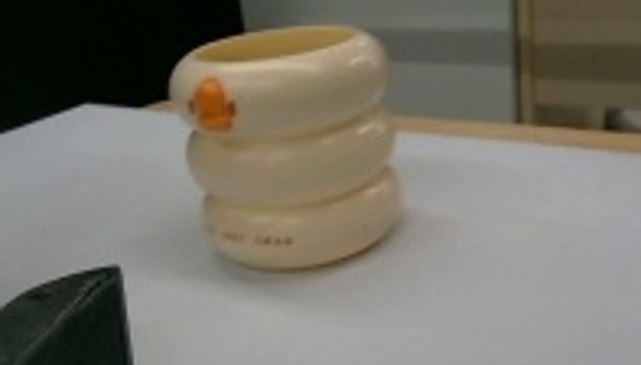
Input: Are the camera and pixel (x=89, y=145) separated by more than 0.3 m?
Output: Yep
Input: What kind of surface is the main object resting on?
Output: It is resting on a plain white tabletop.
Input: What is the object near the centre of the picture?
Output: It is a cream-coloured cup shaped like three stacked rings, with an orange beak on the top one.
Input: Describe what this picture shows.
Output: A cream ringed cup with an orange beak stands on a white tabletop, with a dark green object poking in at the lower left and grey panels behind.
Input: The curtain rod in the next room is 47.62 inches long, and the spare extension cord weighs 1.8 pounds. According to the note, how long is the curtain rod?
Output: The curtain rod is 47.62 inches long.
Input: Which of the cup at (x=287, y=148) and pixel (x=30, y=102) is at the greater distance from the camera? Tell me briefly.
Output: Pixel (x=30, y=102) is the farther one.
